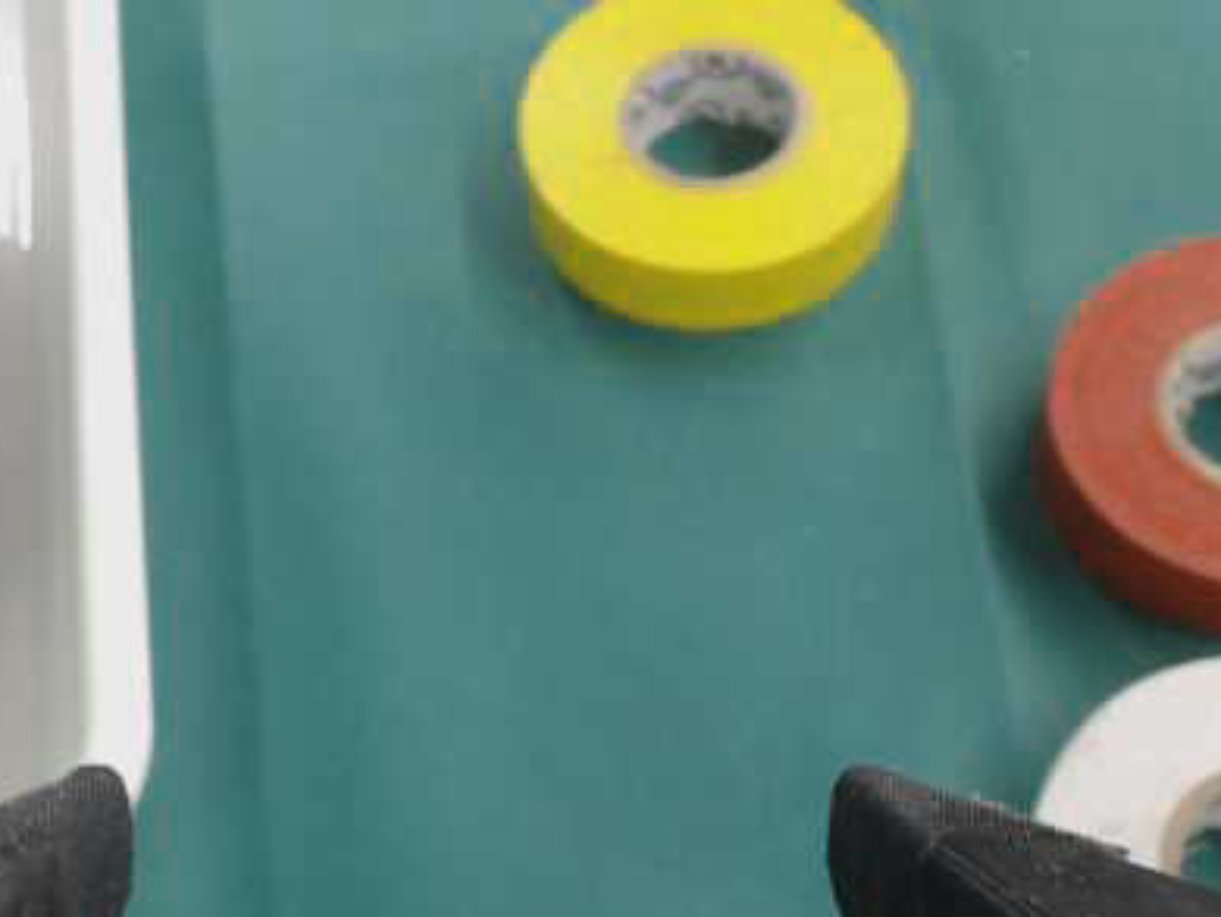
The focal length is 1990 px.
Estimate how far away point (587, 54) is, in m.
0.39
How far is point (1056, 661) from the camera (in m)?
0.35
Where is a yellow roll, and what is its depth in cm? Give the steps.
Position in the image: (677, 251)
Endpoints: (524, 165), (903, 165)
Span in the image = 903 − 524 = 379 px
Actual span ≈ 7.2 cm
Distance from the camera = focal length × actual span / span in the image = 1990 × 7.2 / 379 = 37.8 cm
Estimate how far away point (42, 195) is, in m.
0.40
